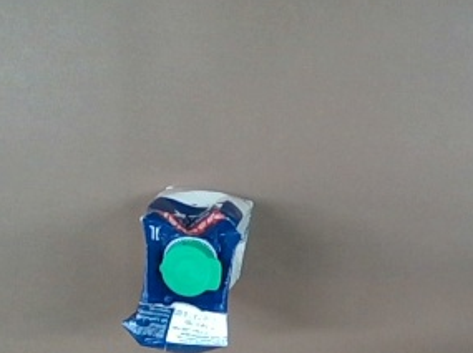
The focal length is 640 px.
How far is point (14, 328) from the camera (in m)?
0.57
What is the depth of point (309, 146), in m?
0.55
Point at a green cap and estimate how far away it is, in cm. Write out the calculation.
Pixel: (191, 270)
Edge pixels: (160, 266), (221, 266)
Apparent size = 221 - 160 = 61 px
Real size: about 3.5 cm
Depth = focal length * real size / apparent size = 640 * 3.5 / 61 = 36.7 cm
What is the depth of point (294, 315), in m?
0.58
